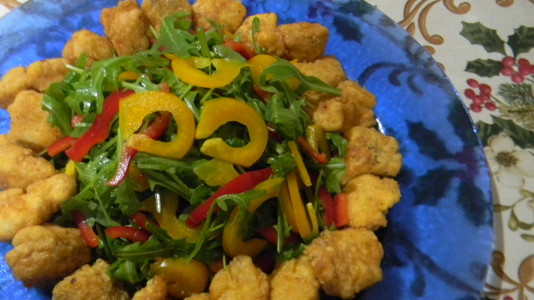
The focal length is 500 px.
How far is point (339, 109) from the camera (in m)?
0.316
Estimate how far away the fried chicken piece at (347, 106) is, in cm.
33.0
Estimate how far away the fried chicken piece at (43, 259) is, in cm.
29.0
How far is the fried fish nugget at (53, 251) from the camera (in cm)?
29.0
